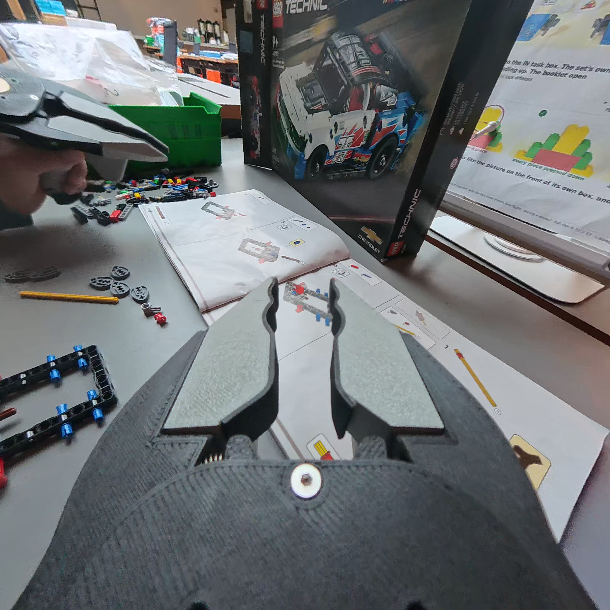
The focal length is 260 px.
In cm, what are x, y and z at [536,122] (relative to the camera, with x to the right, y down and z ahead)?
(25.0, -19.7, 27.7)

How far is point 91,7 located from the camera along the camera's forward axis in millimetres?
4810

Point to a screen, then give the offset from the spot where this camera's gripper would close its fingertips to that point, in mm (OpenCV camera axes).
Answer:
(544, 132), offset (255, -170, 120)

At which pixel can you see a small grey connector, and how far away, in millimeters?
[150, 310], 235 millimeters

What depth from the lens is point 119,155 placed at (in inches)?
11.05

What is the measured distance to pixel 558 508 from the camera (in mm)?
150

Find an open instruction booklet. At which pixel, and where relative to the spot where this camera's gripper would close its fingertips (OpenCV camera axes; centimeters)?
(231,231), offset (-10.2, -8.8, 20.2)

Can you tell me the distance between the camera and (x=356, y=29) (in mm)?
277

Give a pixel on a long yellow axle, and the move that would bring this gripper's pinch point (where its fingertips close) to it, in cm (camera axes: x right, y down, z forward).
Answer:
[69, 296], offset (-22.0, 0.6, 8.6)

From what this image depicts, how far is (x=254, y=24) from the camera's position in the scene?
0.42 meters

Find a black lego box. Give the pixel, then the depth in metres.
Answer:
[346, 132], 0.333 metres

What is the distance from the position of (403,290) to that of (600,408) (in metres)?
0.18

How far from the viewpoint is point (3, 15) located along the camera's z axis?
4.34 metres

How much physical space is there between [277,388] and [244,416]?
15mm

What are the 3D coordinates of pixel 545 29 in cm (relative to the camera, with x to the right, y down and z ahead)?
(25.6, -29.4, 27.3)

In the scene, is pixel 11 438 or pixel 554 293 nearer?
pixel 11 438

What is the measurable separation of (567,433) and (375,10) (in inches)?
15.96

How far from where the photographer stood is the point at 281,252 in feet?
1.03

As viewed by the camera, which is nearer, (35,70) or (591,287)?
(591,287)

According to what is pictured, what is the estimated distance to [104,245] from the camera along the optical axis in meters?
0.31

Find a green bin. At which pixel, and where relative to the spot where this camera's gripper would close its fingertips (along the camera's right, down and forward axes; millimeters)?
(184, 132), offset (-226, -311, 330)

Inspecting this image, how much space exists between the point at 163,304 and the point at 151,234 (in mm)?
143

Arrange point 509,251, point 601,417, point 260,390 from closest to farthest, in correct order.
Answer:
point 260,390 → point 601,417 → point 509,251
